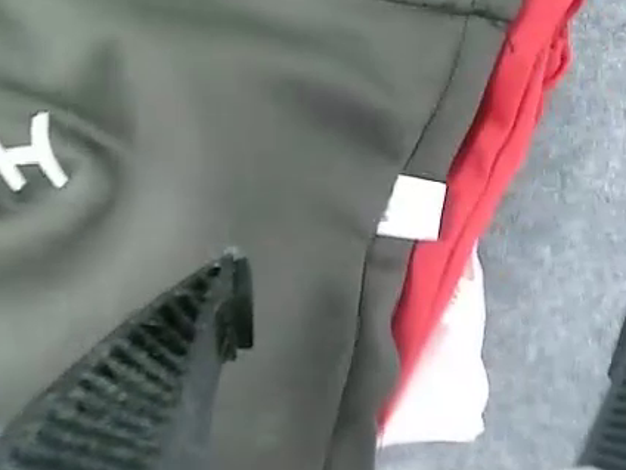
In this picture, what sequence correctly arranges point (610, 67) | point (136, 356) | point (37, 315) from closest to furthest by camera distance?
1. point (136, 356)
2. point (37, 315)
3. point (610, 67)

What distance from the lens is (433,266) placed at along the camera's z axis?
193 millimetres

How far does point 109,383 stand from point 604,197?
0.249 metres

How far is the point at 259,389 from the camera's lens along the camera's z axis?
19.5 centimetres

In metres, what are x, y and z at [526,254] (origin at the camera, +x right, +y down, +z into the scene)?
(0.090, 0.008, 0.287)

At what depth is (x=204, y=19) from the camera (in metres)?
0.190

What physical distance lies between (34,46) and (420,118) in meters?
0.113

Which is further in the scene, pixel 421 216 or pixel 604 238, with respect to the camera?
pixel 604 238

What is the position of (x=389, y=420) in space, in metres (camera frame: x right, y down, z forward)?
(0.023, 0.056, 0.209)

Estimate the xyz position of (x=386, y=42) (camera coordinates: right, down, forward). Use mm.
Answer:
(21, -56, 193)

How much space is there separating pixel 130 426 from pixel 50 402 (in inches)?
0.46

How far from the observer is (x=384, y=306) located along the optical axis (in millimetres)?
196

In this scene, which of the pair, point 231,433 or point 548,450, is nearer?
point 231,433

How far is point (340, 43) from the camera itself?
0.627ft

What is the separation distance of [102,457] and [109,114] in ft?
0.410

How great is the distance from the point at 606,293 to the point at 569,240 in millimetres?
30

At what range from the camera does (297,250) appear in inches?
7.65

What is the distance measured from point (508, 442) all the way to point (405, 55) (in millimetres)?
183

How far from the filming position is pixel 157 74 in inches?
7.30

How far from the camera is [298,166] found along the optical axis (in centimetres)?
19.2

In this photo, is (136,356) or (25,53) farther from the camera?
(25,53)

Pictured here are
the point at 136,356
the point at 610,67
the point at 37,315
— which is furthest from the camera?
the point at 610,67

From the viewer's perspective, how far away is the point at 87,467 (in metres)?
0.083
